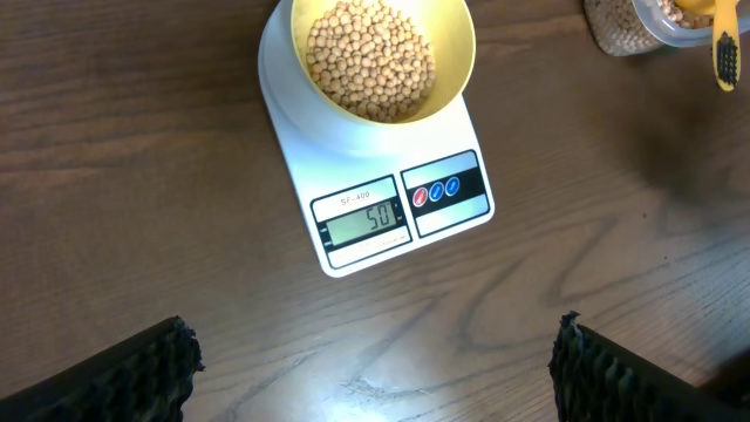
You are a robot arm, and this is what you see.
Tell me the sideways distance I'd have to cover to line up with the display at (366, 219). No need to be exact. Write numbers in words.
Nine millimetres left.

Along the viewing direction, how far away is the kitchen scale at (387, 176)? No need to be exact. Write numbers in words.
Two hundred ninety-three millimetres.

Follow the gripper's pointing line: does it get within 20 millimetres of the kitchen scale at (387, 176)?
No.

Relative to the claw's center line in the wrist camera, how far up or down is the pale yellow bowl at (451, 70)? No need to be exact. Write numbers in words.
Forty-three millimetres up.

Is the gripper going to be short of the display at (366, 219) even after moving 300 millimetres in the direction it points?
No.

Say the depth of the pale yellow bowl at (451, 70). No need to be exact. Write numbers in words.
Two hundred sixty-five millimetres.

